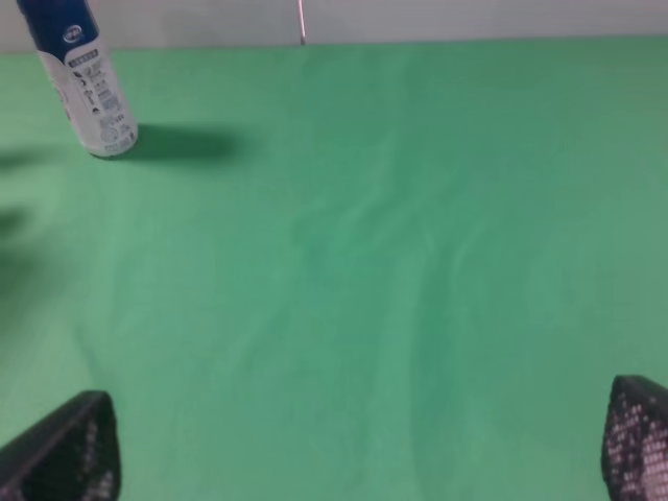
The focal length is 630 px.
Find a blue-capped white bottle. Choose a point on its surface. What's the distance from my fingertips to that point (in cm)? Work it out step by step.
Where the fingertips would meet: at (356, 416), depth ~ 12.0 cm
Blue-capped white bottle: at (64, 28), depth ~ 45.7 cm
Ahead = object depth - fingertip depth = 45.7 - 12.0 = 33.7 cm
Right of the fingertips ~ -19.7 cm
Down from the fingertips ~ -19.3 cm
Total distance = sqrt(ahead**2 + right**2 + down**2) = sqrt(33.7**2 + (-19.7)**2 + (-19.3)**2) = 43.5 cm
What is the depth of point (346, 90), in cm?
60.1
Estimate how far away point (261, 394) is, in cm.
39.2
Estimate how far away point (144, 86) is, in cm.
61.8
